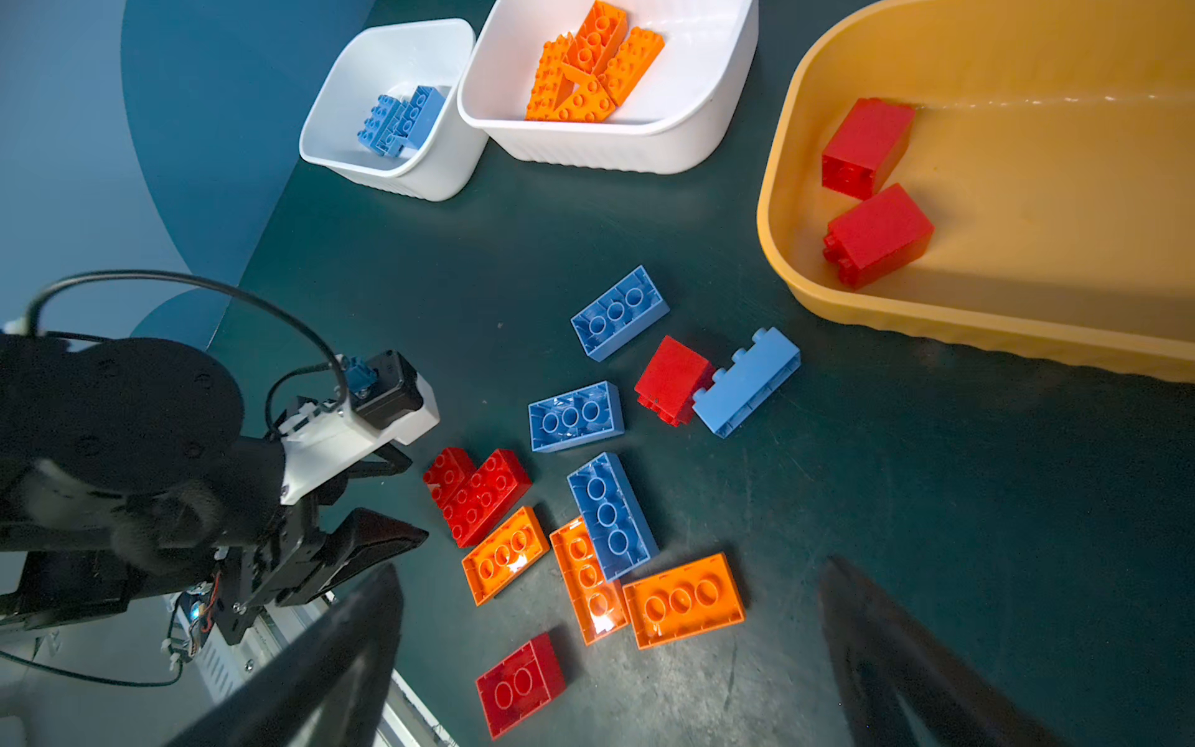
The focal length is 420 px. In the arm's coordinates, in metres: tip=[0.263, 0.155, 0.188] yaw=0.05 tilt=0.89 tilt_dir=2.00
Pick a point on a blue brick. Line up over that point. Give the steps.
Blue brick: pixel (765, 364)
Where the gripper would land: (723, 549)
Error right in the image ≈ 0.038 m
Error up in the image ≈ 0.094 m
Image right, in the arm's axes = (cos(yaw), sin(yaw)) = (cos(0.05), sin(0.05)) = (0.999, 0.050)
Image up, in the arm's axes = (-sin(yaw), cos(yaw)) = (-0.050, 0.999)
Move = error right · image right + error up · image up = 0.038 · (0.999, 0.050) + 0.094 · (-0.050, 0.999) = (0.033, 0.096) m
Target = tip + move = (0.263, 0.155) + (0.033, 0.096) = (0.296, 0.251) m
Distance to move = √(0.033² + 0.096²) = 0.102 m
Already lined up (within 0.02 m)? 0.102 ≥ 0.02, so no
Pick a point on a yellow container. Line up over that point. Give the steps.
Yellow container: pixel (1047, 167)
Where the gripper would land: (723, 549)
Error right in the image ≈ 0.193 m
Error up in the image ≈ 0.188 m
Image right, in the arm's axes = (cos(yaw), sin(yaw)) = (cos(0.05), sin(0.05)) = (0.999, 0.050)
Image up, in the arm's axes = (-sin(yaw), cos(yaw)) = (-0.050, 0.999)
Move = error right · image right + error up · image up = 0.193 · (0.999, 0.050) + 0.188 · (-0.050, 0.999) = (0.183, 0.197) m
Target = tip + move = (0.263, 0.155) + (0.183, 0.197) = (0.446, 0.352) m
Distance to move = √(0.183² + 0.197²) = 0.269 m
Already lined up (within 0.02 m)? 0.269 ≥ 0.02, so no
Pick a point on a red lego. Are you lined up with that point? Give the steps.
Red lego: pixel (678, 371)
Where the gripper would land: (723, 549)
Error right in the image ≈ -0.013 m
Error up in the image ≈ 0.097 m
Image right, in the arm's axes = (cos(yaw), sin(yaw)) = (cos(0.05), sin(0.05)) = (0.999, 0.050)
Image up, in the arm's axes = (-sin(yaw), cos(yaw)) = (-0.050, 0.999)
Move = error right · image right + error up · image up = -0.013 · (0.999, 0.050) + 0.097 · (-0.050, 0.999) = (-0.018, 0.096) m
Target = tip + move = (0.263, 0.155) + (-0.018, 0.096) = (0.245, 0.251) m
Distance to move = √((-0.018)² + 0.096²) = 0.098 m
Lined up (within 0.02 m)? 0.098 ≥ 0.02, so no
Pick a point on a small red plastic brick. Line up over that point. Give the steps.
Small red plastic brick: pixel (869, 144)
Where the gripper would land: (723, 549)
Error right in the image ≈ 0.109 m
Error up in the image ≈ 0.211 m
Image right, in the arm's axes = (cos(yaw), sin(yaw)) = (cos(0.05), sin(0.05)) = (0.999, 0.050)
Image up, in the arm's axes = (-sin(yaw), cos(yaw)) = (-0.050, 0.999)
Move = error right · image right + error up · image up = 0.109 · (0.999, 0.050) + 0.211 · (-0.050, 0.999) = (0.098, 0.216) m
Target = tip + move = (0.263, 0.155) + (0.098, 0.216) = (0.361, 0.371) m
Distance to move = √(0.098² + 0.216²) = 0.237 m
Already lined up (within 0.02 m)? 0.237 ≥ 0.02, so no
